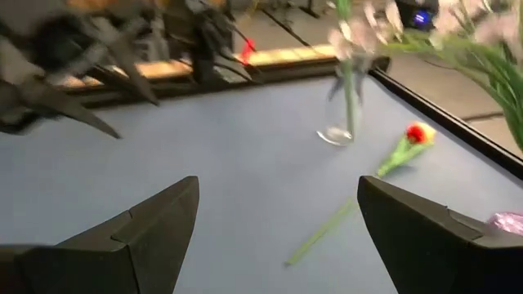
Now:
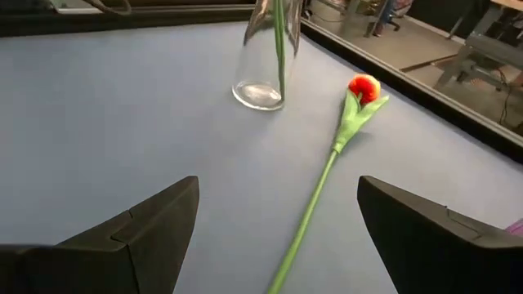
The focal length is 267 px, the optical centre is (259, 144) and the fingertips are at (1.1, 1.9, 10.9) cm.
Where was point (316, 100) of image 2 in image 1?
[378, 139]
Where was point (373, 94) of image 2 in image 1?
[423, 138]
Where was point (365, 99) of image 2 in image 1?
[416, 141]
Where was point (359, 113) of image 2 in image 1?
[406, 151]
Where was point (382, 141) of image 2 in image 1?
[424, 173]
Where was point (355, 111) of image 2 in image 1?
[402, 149]
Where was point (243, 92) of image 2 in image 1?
[325, 132]
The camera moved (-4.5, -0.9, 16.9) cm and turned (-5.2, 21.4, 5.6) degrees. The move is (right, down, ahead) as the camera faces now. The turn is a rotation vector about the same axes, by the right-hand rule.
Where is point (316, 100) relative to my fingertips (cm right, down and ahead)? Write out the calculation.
Same point in image 1: (378, 139)
Lens distortion: small
With the camera's turn undone = (378, 139) rotated by (5.2, -21.4, -5.6) degrees = (270, 110)
Shift in x = 270 - 316 = -46 px
Pixels from centre = 270 - 259 = 11 px
Depth = (focal length * move right - pixels from centre * move ahead) / shift = (267 * (-4.5) - 11 * 16.9) / (-46) = (-1201.5 - 185.9) / (-46) = -1387.4 / (-46) = 30.2 cm
Right of the camera = (x - centre x) * depth / focal length = (316 - 259) * 30.2 / 267 = 6.4 cm
Down from the camera = (y - centre y) * depth / focal length = (100 - 144) * 30.2 / 267 = -5.0 cm
From the fingertips = (right, down, depth) - fingertips = (6.4, -5.0, 30.2) - (1.1, 1.9, 10.9) = (5.3, -6.9, 19.3) cm
Would the fingertips close on that exact spot? no
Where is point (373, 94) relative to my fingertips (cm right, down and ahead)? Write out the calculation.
Same point in image 1: (423, 138)
Lens distortion: small
With the camera's turn undone = (423, 138) rotated by (5.2, -21.4, -5.6) degrees = (305, 106)
Shift in x = 305 - 373 = -68 px
Pixels from centre = 305 - 259 = 46 px
Depth = (focal length * move right - pixels from centre * move ahead) / shift = (267 * (-4.5) - 46 * 16.9) / (-68) = (-1201.5 - 777.4) / (-68) = -1978.9 / (-68) = 29.1 cm
Right of the camera = (x - centre x) * depth / focal length = (373 - 259) * 29.1 / 267 = 12.4 cm
Down from the camera = (y - centre y) * depth / focal length = (94 - 144) * 29.1 / 267 = -5.4 cm
From the fingertips = (right, down, depth) - fingertips = (12.4, -5.4, 29.1) - (1.1, 1.9, 10.9) = (11.3, -7.3, 18.2) cm
Would the fingertips close on that exact spot? no
